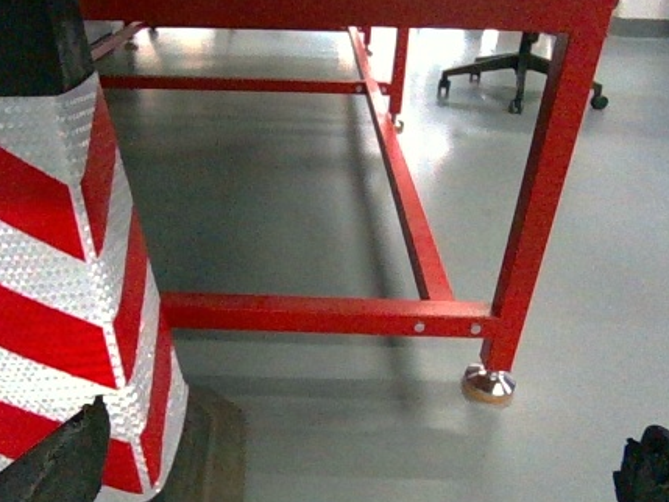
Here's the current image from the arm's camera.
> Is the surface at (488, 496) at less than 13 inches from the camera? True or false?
False.
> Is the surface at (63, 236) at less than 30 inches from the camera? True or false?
True.
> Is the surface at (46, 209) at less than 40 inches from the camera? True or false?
True.
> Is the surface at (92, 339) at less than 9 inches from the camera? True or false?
False.
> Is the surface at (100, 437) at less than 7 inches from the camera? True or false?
True.
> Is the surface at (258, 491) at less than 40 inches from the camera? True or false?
True.
